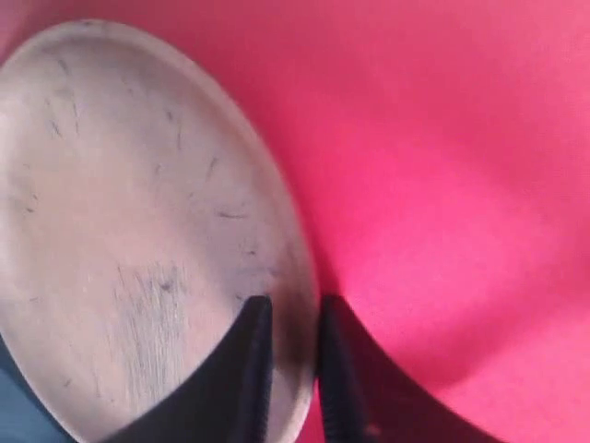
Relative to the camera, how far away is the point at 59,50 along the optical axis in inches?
5.00

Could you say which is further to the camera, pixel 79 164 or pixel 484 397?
pixel 79 164

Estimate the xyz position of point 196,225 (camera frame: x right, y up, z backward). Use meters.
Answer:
(-0.026, -0.006, -0.123)

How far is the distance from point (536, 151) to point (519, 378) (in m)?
0.049

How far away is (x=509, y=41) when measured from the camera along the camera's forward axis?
86 millimetres

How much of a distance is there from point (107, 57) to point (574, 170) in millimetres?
112

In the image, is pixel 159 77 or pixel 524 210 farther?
pixel 159 77

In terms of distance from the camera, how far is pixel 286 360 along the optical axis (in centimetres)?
11.8

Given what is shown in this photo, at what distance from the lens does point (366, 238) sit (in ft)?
0.352

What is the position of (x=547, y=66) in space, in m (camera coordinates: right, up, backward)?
(0.047, 0.025, -0.085)

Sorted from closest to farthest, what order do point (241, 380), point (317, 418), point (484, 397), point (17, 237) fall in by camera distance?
point (241, 380)
point (484, 397)
point (317, 418)
point (17, 237)

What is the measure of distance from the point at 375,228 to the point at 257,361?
0.040 m

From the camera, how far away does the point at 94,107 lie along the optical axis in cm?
12.7

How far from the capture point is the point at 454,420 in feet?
0.218

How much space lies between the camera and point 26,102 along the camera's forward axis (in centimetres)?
13.8

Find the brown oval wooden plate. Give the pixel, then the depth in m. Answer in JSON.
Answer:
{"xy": [139, 232], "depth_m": 0.133}

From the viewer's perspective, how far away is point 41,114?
13.7 cm

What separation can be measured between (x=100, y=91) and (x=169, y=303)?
63 mm
